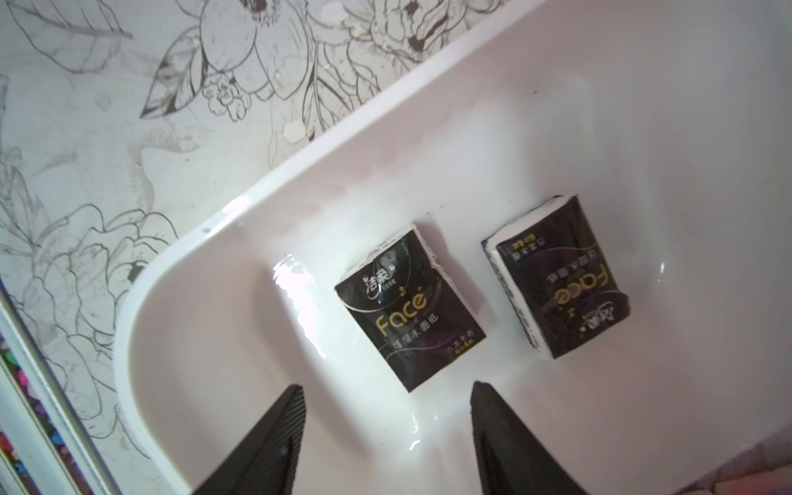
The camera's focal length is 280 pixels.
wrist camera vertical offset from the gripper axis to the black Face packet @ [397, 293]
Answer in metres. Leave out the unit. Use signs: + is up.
0.009
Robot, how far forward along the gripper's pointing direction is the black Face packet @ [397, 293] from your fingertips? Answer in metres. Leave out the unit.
0.045
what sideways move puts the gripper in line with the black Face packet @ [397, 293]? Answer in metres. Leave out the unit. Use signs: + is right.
0.003
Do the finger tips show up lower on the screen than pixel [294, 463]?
no
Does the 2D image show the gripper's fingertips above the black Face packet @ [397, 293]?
no
